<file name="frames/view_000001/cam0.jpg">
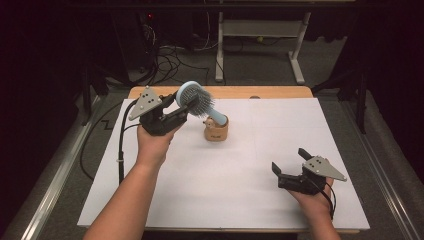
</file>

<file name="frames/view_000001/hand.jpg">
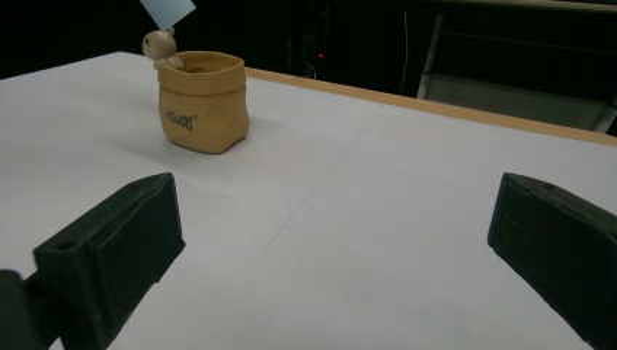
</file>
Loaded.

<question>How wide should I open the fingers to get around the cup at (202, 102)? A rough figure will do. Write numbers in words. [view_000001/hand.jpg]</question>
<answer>Eight centimetres.</answer>
